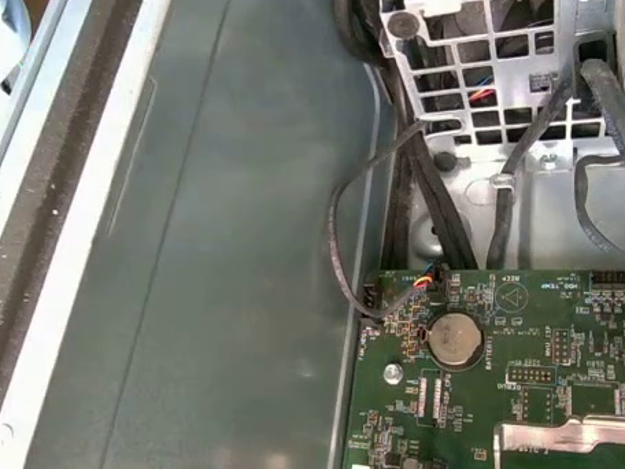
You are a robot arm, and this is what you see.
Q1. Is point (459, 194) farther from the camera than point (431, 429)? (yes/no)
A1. yes

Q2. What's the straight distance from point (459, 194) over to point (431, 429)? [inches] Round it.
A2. 3 inches

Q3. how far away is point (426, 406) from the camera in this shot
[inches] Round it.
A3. 5 inches

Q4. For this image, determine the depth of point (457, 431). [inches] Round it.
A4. 5 inches

